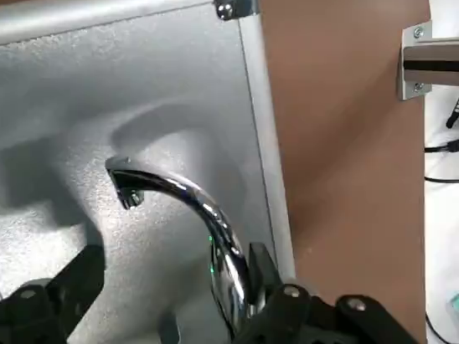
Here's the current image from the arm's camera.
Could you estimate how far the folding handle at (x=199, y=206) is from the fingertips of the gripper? Close to 34 mm.
